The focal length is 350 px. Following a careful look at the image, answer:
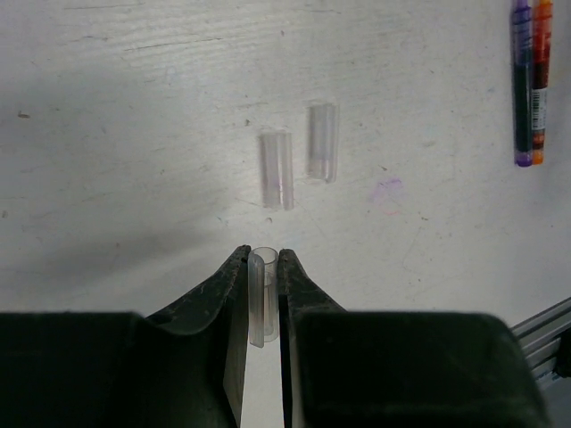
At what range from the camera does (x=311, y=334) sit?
0.03 meters

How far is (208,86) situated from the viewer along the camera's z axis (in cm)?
16.4

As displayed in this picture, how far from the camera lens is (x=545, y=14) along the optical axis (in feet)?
0.73

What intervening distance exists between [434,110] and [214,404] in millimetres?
215

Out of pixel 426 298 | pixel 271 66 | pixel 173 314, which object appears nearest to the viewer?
pixel 173 314

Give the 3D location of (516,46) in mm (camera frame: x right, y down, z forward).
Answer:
(156, -112, 228)

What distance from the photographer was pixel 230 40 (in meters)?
0.16

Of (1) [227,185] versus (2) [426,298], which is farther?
(2) [426,298]

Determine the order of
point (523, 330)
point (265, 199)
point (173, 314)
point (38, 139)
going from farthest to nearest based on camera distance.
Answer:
point (523, 330)
point (265, 199)
point (38, 139)
point (173, 314)

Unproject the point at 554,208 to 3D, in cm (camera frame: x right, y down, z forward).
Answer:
(24.7, -0.8, 31.0)

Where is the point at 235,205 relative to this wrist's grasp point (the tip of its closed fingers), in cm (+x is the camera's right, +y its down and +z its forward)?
(-1.8, -2.3, 4.0)

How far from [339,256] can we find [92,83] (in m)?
0.17

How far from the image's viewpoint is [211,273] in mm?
197

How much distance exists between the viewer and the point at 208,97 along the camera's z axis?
0.544 feet

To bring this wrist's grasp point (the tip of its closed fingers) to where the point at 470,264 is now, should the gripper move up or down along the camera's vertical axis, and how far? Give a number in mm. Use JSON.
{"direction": "down", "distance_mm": 22}

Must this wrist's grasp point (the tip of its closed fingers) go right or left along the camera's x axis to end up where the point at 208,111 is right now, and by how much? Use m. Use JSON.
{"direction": "left", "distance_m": 0.029}

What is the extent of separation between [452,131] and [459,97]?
0.071 ft

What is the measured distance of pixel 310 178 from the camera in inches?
7.97

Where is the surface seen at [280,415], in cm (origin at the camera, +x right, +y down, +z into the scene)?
(0.1, 14.6, 25.7)

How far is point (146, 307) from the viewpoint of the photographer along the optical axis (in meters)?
0.19

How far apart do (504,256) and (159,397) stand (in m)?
0.33

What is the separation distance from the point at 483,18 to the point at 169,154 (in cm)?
20.5

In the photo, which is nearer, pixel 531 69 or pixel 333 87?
pixel 333 87

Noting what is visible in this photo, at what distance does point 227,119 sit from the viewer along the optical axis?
6.80 inches

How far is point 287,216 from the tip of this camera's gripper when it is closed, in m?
0.06

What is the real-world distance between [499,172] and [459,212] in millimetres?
45

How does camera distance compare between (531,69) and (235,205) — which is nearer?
(235,205)
